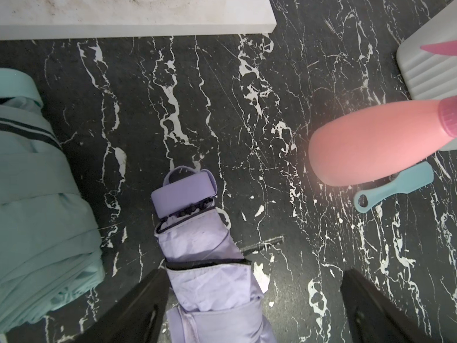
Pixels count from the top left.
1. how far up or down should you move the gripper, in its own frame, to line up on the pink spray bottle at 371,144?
Up 2.2 centimeters
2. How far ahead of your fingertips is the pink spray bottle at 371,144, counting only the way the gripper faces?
Approx. 11.7 centimeters
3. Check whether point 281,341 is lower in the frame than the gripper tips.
Yes
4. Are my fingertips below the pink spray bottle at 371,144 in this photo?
Yes
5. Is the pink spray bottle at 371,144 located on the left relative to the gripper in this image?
No
